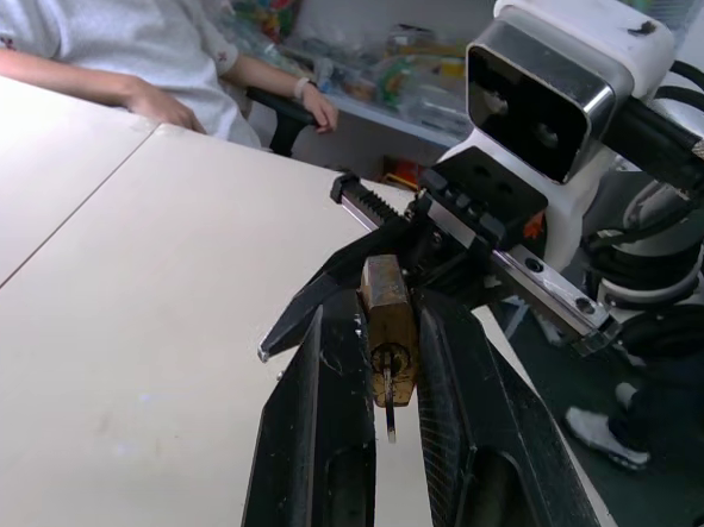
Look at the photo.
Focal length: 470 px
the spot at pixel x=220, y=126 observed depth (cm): 87.7
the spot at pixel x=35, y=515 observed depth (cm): 18.8
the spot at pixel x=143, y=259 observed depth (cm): 35.5
